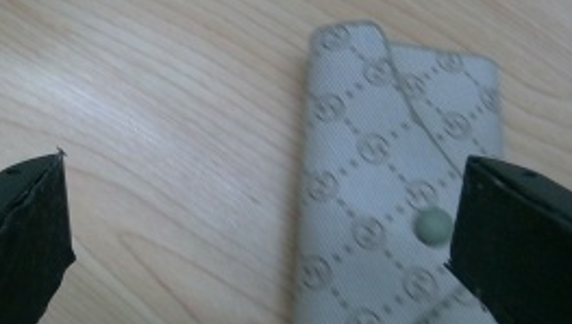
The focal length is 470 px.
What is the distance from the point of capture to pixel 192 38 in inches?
6.53

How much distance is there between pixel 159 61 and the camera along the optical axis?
161 mm

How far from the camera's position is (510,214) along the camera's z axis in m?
0.084

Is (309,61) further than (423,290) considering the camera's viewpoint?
Yes

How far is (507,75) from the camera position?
0.609 feet

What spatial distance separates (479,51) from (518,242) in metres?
0.122

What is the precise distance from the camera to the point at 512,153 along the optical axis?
177mm

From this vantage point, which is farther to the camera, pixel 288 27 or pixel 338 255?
pixel 288 27

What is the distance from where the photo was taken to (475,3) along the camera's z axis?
0.192 meters

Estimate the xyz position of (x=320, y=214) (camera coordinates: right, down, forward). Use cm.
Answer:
(0.9, 1.5, 13.5)

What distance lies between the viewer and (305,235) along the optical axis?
0.446 ft

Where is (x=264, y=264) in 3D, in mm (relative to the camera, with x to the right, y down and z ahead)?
(-7, 32, 150)

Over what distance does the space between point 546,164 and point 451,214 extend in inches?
2.44

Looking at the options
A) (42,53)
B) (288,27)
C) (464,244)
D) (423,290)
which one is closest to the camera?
(464,244)

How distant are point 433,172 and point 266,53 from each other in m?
0.070

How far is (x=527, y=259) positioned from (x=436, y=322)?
0.059m

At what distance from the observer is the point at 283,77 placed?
169 millimetres

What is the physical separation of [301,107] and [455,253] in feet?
0.269

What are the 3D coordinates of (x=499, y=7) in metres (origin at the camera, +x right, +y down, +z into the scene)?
(0.081, -0.060, 0.194)

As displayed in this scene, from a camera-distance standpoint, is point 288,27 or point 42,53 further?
point 288,27

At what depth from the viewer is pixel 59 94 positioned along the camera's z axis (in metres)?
0.151

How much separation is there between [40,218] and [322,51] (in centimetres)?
10.1

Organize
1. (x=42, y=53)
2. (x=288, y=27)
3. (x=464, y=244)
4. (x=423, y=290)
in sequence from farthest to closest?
(x=288, y=27) → (x=42, y=53) → (x=423, y=290) → (x=464, y=244)
